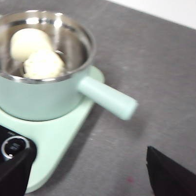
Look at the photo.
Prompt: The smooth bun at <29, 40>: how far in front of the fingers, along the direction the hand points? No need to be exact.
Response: 0.24 metres

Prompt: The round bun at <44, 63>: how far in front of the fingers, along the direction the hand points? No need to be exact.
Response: 0.21 metres

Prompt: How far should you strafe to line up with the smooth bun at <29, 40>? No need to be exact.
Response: 0.09 metres left

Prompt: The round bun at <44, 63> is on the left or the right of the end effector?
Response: Left

